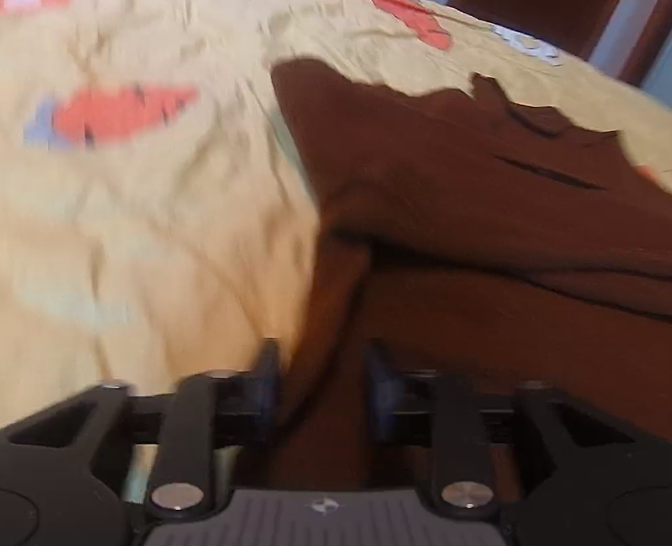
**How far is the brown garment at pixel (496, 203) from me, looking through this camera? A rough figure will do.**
Around 24cm

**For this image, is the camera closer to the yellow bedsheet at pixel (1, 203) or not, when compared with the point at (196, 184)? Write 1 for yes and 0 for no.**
1

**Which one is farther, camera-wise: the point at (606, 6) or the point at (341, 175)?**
The point at (606, 6)

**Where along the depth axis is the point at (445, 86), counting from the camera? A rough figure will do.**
Around 36cm

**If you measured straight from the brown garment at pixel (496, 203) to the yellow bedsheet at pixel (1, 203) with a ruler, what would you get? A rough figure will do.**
Around 23cm

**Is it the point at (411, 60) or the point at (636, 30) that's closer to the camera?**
The point at (411, 60)

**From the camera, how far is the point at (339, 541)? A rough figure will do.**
Around 6cm

